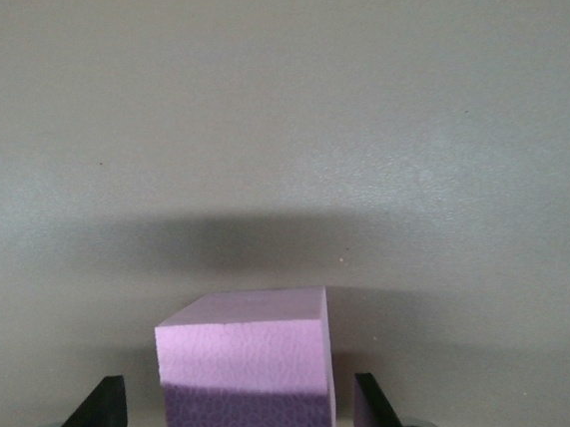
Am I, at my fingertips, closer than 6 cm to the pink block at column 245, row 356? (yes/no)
yes

